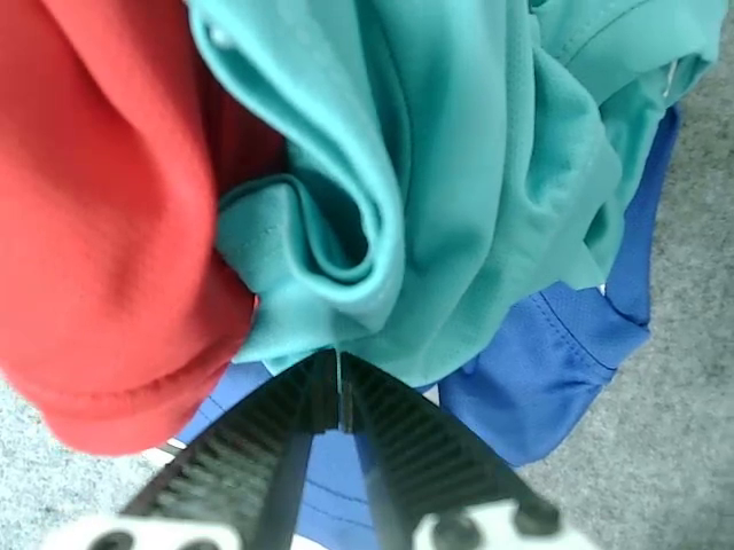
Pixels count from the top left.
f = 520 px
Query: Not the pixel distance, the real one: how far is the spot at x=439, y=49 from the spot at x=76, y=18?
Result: 57 millimetres.
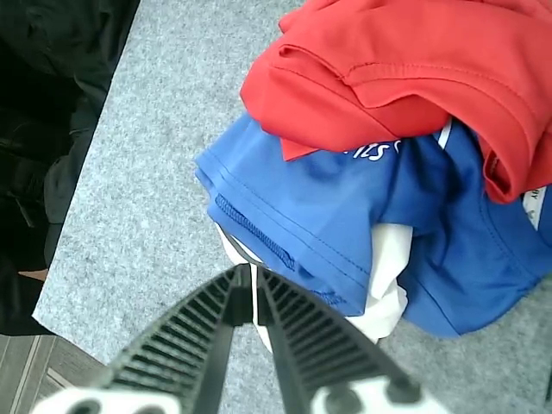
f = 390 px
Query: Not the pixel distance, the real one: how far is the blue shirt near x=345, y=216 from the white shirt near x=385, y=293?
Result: 50 millimetres.
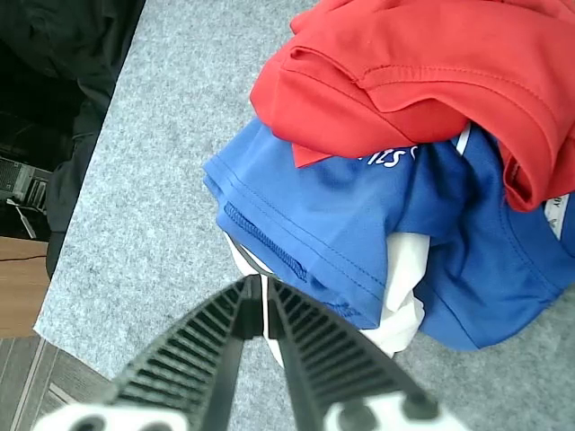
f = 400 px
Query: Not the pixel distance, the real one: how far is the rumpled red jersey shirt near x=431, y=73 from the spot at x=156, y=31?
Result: 316 millimetres.
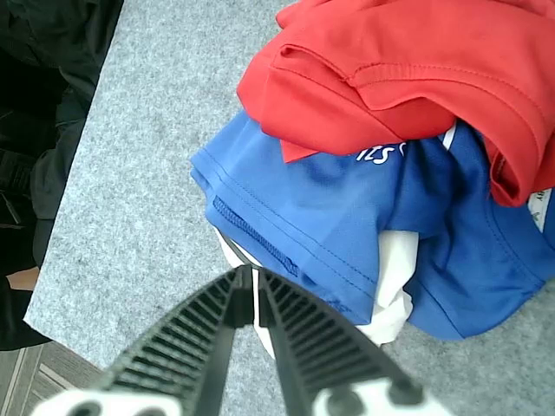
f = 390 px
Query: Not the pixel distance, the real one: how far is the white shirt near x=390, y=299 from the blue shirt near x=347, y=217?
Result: 48 millimetres.
